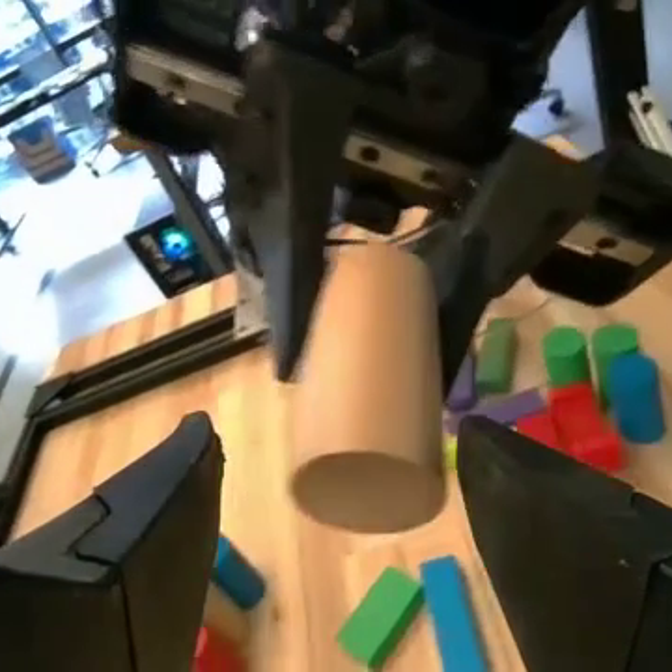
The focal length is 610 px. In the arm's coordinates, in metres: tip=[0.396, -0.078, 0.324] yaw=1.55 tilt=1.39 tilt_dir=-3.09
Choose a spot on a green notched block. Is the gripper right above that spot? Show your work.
Green notched block: pixel (376, 626)
Where the gripper would land: (344, 455)
Offset right in the image: about -0.069 m (measured parallel to the ground, though from here the point appears right of the landing spot)
Offset up in the image: about 0.153 m (measured parallel to the ground, though from here the point appears below the landing spot)
Image right, in the arm's axes = (cos(yaw), sin(yaw)) = (cos(1.55), sin(1.55)) = (0.021, 1.000)
Image up, in the arm's axes = (-sin(yaw), cos(yaw)) = (-1.000, 0.021)
Move = offset right * image right + offset up * image up = -0.069 * (0.021, 1.000) + 0.153 * (-1.000, 0.021) = (-0.154, -0.066) m
Target = tip + move = (0.396, -0.078) + (-0.154, -0.066) = (0.242, -0.144) m
Length of the move = sqrt((-0.154)^2 + (-0.066)^2) = 0.168 m
Lined up (within 0.02 m)? 0.168 >= 0.02, so no
